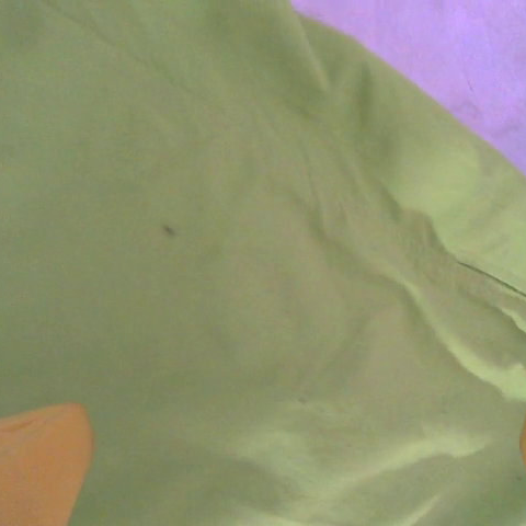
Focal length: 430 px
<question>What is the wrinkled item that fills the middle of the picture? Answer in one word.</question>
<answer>Cloth</answer>
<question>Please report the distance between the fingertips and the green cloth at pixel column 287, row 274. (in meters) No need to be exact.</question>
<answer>0.13</answer>
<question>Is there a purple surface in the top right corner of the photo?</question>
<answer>Yes, there is a purple surface in the top right corner.</answer>
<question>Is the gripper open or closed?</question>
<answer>The gripper is open.</answer>
